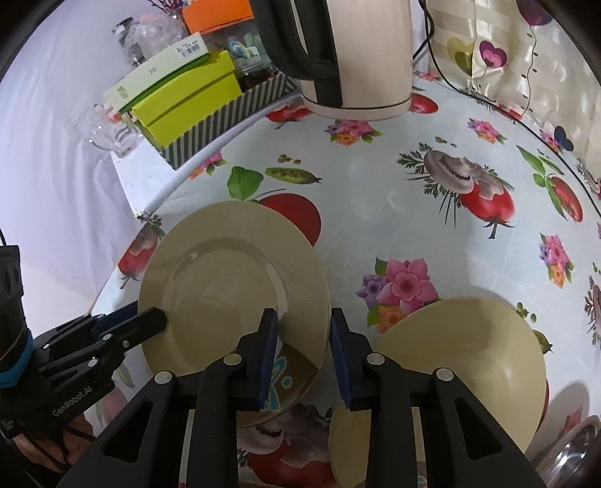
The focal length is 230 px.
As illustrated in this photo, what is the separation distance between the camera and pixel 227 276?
0.145 metres

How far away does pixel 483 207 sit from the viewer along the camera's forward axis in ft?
0.478

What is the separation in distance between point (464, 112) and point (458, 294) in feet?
0.848

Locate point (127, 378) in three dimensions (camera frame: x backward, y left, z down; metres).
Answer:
(-0.149, 0.162, 0.115)

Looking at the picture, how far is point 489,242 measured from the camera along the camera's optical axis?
133mm

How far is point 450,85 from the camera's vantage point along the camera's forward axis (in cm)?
23.4

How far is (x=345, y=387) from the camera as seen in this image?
71 mm

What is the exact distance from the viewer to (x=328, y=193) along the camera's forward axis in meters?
0.181

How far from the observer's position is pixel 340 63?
0.533 feet

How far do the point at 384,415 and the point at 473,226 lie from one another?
159 millimetres

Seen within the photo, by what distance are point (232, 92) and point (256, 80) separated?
0.044 m

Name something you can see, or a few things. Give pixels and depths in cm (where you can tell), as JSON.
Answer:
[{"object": "tablecloth", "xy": [376, 188], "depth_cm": 17.4}, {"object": "bowl", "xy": [462, 360], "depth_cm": 10.1}, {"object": "kettle", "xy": [353, 56]}]

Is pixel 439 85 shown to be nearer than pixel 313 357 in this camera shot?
No

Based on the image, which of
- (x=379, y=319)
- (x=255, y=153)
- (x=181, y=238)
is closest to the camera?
(x=379, y=319)

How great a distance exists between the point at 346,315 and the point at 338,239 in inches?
2.13

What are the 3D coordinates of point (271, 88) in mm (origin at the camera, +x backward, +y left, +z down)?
(-264, 40, -237)

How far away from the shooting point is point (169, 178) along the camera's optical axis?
253 millimetres

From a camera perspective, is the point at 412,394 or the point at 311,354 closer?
the point at 412,394
